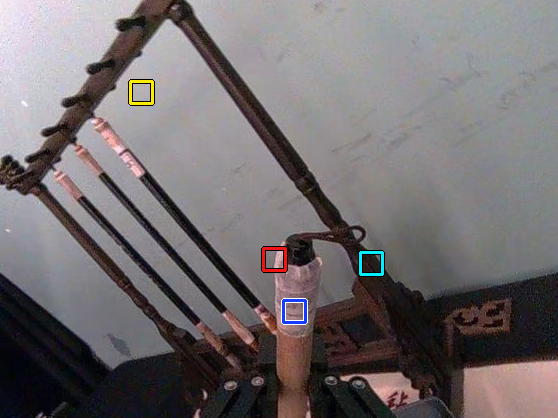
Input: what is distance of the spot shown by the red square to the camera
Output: about 47.4 cm
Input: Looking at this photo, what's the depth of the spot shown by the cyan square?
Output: about 26.0 cm
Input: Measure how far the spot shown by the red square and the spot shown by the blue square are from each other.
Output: about 34.6 cm
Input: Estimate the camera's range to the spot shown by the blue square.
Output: about 13.0 cm
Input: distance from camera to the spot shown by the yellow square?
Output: about 40.6 cm
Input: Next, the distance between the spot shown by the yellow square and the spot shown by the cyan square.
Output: about 29.6 cm
